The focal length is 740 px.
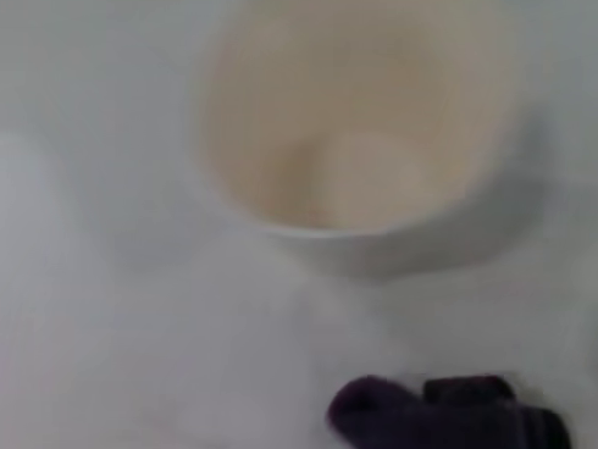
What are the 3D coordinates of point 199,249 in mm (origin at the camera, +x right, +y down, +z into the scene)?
(-33, 8, 248)

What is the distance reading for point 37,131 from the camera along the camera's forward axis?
27.6 cm

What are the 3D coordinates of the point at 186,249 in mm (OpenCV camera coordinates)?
(-38, 8, 249)

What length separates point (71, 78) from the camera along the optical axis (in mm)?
282

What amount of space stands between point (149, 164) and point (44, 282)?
0.054m

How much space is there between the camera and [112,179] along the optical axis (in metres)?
0.263

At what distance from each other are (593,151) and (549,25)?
1.86 inches

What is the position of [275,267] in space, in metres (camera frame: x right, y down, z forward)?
(-0.008, 0.014, 0.239)

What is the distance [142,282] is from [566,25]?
16.5 centimetres

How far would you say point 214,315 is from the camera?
0.784ft

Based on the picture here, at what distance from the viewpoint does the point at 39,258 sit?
0.846 ft

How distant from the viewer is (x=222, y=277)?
0.243 meters

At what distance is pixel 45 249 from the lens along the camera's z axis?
259 millimetres

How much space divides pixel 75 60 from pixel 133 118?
3.7 cm

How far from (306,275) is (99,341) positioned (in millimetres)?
71

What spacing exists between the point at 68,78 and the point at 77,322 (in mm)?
95

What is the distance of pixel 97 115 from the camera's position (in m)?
0.274

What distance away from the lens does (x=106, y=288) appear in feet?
0.819
